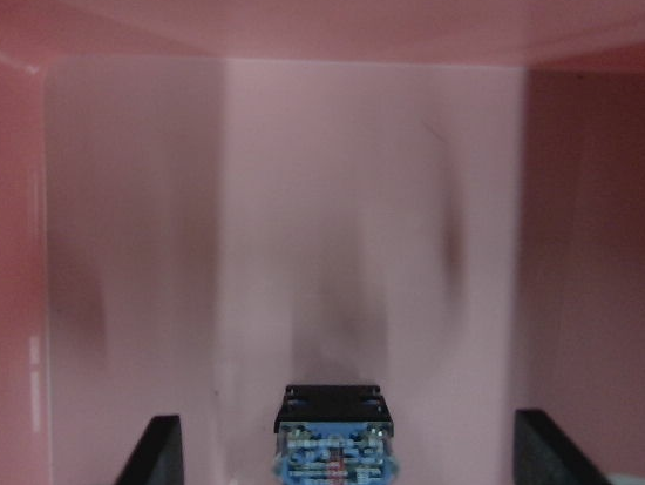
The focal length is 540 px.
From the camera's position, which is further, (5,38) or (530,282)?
(530,282)

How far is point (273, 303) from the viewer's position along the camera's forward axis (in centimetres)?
18.3

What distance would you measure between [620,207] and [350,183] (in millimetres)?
89

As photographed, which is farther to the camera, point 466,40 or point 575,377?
point 575,377

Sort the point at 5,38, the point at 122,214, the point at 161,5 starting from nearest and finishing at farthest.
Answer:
the point at 161,5 → the point at 5,38 → the point at 122,214

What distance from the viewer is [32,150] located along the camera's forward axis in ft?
0.56

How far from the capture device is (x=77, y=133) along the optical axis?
0.568ft

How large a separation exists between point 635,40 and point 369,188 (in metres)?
0.08

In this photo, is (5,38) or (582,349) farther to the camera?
(582,349)

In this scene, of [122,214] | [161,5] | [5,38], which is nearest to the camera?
[161,5]

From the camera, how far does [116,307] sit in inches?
7.12

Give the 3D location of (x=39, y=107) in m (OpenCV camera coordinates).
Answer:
(-0.091, -0.043, 0.171)

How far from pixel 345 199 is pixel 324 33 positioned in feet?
0.18

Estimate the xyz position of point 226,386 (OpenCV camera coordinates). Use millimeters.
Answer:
(-33, 49, 186)

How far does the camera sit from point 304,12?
130mm

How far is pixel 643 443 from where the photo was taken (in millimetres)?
192

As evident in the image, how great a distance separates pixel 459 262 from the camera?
0.598ft

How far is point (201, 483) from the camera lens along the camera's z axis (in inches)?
7.49

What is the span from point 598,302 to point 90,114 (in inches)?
7.01

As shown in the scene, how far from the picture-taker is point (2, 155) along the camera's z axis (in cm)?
15.7

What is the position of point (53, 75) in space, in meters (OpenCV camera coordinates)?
(-0.087, -0.054, 0.171)

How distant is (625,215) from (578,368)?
0.174 ft
